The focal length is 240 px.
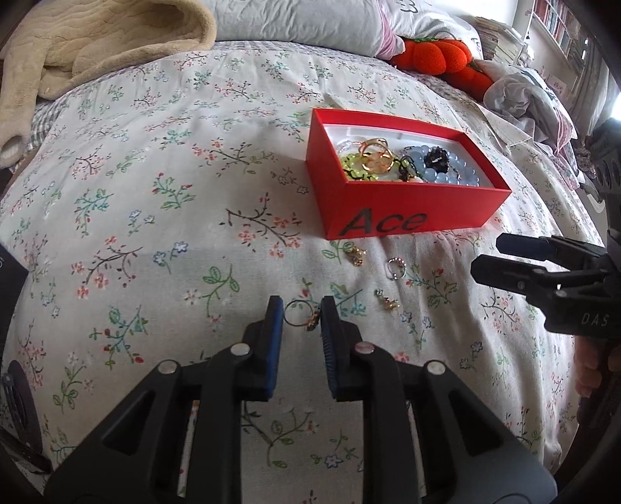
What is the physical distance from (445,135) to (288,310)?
23.2 cm

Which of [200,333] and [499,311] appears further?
[499,311]

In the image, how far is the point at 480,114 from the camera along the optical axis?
405mm

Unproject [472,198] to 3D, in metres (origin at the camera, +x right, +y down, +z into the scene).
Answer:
(0.138, -0.037, 0.152)

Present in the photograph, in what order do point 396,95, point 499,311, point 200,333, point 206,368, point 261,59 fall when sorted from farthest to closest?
1. point 396,95
2. point 261,59
3. point 499,311
4. point 200,333
5. point 206,368

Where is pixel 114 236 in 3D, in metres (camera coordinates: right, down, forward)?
(-0.134, -0.006, 0.135)

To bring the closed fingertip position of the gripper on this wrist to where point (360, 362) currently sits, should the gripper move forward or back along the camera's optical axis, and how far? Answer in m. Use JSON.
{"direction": "back", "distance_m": 0.062}

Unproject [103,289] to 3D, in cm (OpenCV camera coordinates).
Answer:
(-12.5, 2.9, 11.3)

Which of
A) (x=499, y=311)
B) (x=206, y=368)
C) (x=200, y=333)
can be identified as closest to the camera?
(x=206, y=368)

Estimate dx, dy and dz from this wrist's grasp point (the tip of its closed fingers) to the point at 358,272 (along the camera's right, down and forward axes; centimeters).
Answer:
(4.0, -1.6, 2.7)

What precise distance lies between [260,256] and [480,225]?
220 mm

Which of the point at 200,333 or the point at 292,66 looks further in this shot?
the point at 292,66

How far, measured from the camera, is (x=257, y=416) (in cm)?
9.6

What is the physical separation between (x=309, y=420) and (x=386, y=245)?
133mm

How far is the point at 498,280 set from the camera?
4.13 inches

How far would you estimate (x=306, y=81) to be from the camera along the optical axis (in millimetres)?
332

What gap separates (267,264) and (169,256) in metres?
0.063

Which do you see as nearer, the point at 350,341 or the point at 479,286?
the point at 350,341

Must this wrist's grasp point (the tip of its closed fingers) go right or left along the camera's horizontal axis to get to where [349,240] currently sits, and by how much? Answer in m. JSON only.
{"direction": "right", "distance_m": 0.037}

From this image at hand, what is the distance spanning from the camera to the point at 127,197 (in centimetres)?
15.8

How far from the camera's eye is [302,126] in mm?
235

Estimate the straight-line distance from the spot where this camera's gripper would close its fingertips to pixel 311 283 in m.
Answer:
0.021

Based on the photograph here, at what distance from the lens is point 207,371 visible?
0.203ft

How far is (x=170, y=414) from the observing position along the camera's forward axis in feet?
0.150

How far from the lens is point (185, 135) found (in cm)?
21.2

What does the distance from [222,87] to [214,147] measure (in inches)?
7.72

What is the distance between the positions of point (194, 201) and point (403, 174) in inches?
6.22
